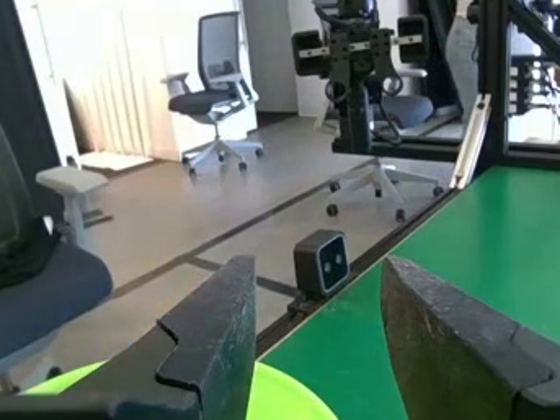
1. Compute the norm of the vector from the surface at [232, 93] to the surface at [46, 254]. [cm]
314.2cm
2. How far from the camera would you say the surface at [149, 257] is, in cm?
283.6cm
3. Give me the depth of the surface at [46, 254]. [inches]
51.5in
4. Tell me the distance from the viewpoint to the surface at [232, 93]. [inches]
167.9in
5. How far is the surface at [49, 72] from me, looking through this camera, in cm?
390.0cm
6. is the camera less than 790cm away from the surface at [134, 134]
Yes
